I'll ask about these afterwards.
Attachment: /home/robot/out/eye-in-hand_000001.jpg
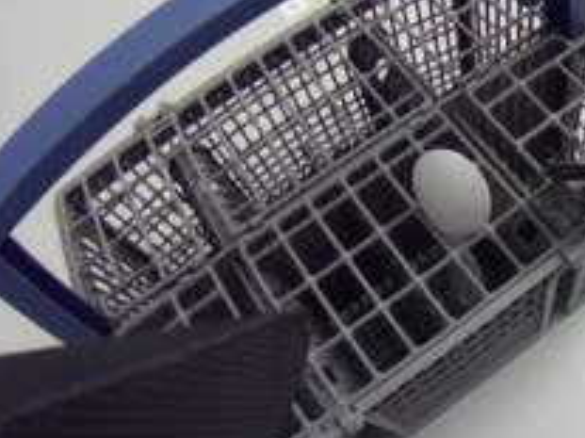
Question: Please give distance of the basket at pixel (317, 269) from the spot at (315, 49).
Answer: The segment joining the basket at pixel (317, 269) and the spot at (315, 49) has a length of 4.1in.

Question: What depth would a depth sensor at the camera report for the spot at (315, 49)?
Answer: The estimated depth of the spot at (315, 49) from the camera is 10.9in.

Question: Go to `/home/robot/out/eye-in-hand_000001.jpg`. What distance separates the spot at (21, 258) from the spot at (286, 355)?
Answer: The 3D distance between the spot at (21, 258) and the spot at (286, 355) comes to 4.4in.

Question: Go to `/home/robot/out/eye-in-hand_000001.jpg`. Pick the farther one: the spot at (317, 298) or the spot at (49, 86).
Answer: Of the spot at (317, 298) and the spot at (49, 86), the one sitting further away is the spot at (49, 86).

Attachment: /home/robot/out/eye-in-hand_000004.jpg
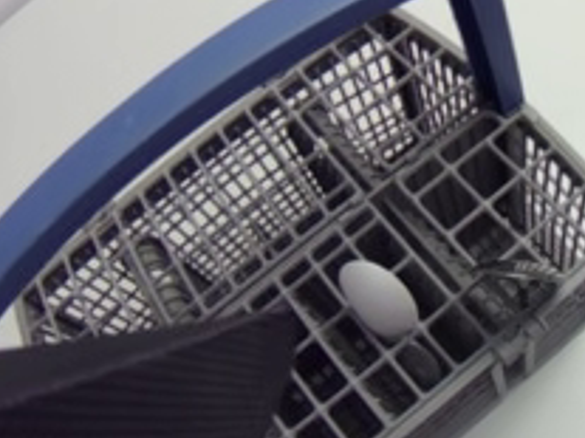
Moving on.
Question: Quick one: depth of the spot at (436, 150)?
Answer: The distance from the camera to the spot at (436, 150) is 9.0in.

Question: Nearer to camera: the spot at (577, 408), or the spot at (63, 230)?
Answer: Of the spot at (577, 408) and the spot at (63, 230), the lower depth value goes to the spot at (63, 230).

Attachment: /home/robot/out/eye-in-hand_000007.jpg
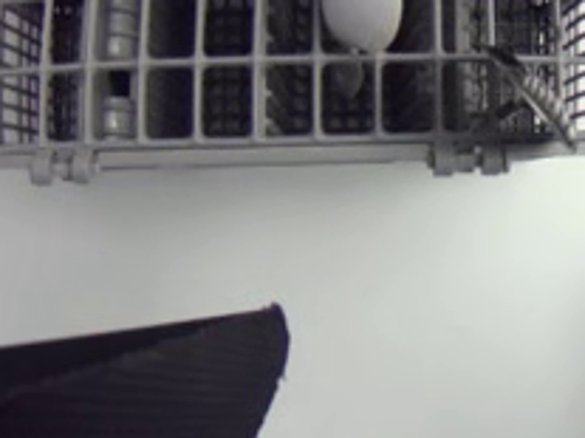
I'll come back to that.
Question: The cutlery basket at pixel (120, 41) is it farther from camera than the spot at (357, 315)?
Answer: no

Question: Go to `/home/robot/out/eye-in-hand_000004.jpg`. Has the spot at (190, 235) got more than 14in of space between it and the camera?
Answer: no

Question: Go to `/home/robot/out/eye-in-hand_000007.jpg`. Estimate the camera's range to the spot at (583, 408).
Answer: Judging by eye, the spot at (583, 408) is 10.4in from the camera.

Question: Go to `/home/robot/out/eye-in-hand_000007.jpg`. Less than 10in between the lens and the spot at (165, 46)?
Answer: yes

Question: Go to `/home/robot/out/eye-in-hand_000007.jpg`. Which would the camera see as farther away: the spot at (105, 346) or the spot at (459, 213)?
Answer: Out of the spot at (105, 346) and the spot at (459, 213), the one further from the camera is the spot at (459, 213).

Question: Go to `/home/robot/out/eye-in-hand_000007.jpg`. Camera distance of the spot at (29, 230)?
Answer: The distance between the lens and the spot at (29, 230) is 11.1in.

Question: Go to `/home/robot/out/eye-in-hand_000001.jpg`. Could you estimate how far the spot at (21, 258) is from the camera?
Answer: The spot at (21, 258) has a depth from the camera of 7.2in.

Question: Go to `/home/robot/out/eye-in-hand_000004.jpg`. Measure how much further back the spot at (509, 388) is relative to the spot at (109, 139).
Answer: Depth-wise, the spot at (509, 388) exceeds the spot at (109, 139) by 5.6in.

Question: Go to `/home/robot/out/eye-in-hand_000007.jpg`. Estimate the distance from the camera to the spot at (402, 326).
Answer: The camera sees the spot at (402, 326) at a depth of 10.6in.

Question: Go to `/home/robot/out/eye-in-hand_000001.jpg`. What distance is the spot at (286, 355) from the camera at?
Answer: The depth of the spot at (286, 355) is 4.2in.

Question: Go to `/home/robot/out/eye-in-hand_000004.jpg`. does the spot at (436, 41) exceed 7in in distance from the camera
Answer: yes

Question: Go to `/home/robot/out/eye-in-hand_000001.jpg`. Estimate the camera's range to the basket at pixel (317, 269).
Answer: The camera is separated from the basket at pixel (317, 269) by 9.1in.

